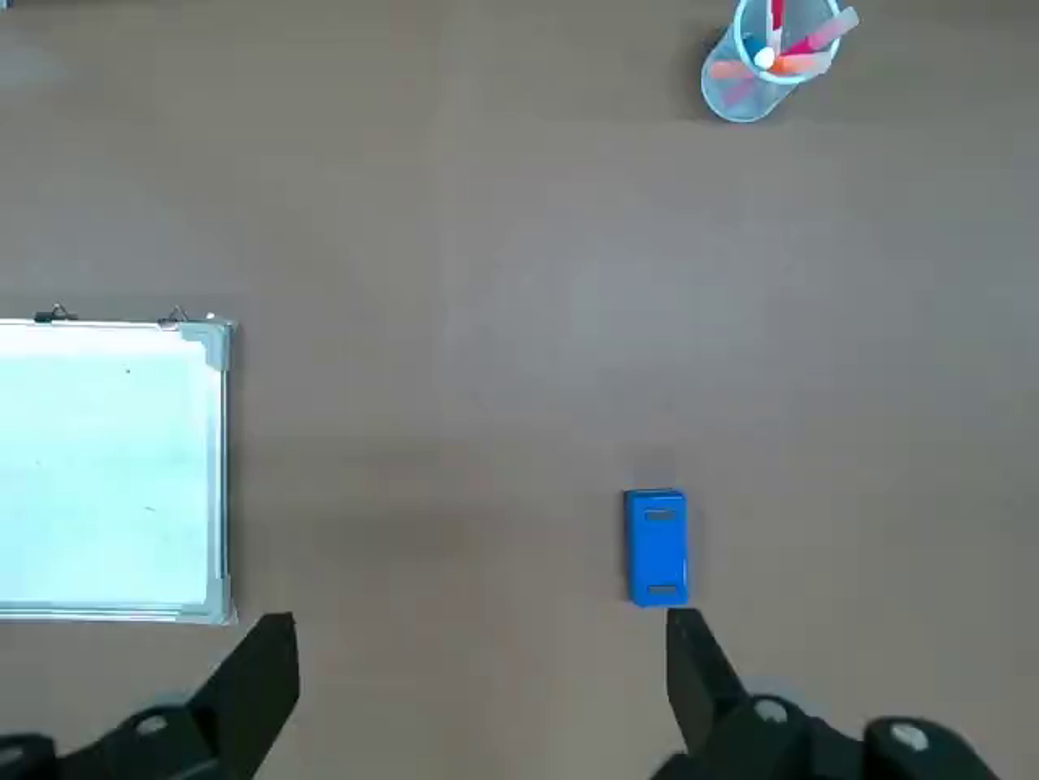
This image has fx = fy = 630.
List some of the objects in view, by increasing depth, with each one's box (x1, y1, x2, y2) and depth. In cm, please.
- blue mesh pen cup: [701, 0, 841, 122]; 57.0 cm
- blue whiteboard eraser: [625, 489, 690, 608]; 59.8 cm
- small whiteboard: [0, 309, 232, 622]; 61.2 cm
- black binder clip: [34, 302, 80, 323]; 61.5 cm

